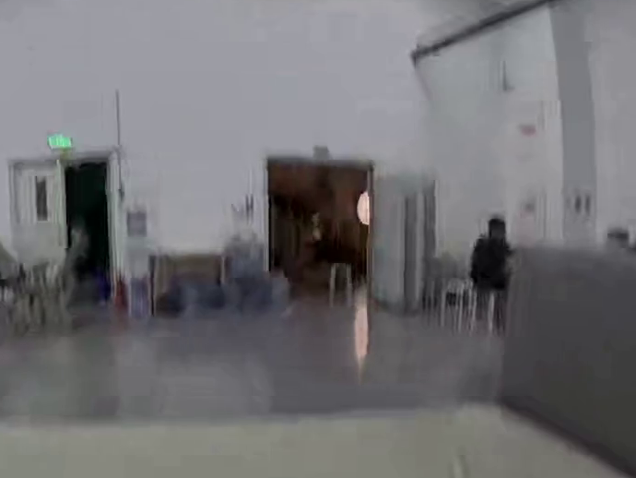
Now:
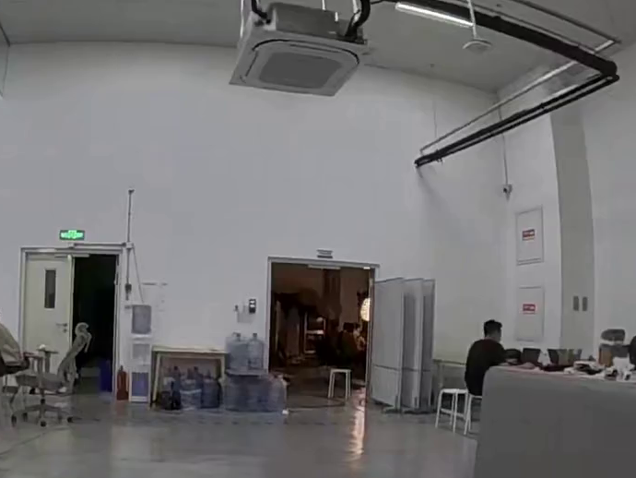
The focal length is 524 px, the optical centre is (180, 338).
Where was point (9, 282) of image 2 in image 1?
[0, 197]
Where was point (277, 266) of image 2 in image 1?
[274, 163]
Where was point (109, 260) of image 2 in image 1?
[100, 167]
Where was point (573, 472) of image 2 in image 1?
[611, 349]
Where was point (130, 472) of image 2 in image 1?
[137, 378]
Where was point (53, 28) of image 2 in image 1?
out of view
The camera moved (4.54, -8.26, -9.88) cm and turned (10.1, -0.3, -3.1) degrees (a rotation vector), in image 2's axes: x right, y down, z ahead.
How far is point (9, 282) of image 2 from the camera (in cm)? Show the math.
Same point in image 1: (0, 197)
Lens distortion: too large to triangulate
Estimated depth: about 714.5 cm
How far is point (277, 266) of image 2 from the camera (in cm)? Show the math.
Same point in image 1: (274, 163)
Lens distortion: too large to triangulate
Estimated depth: about 762.9 cm
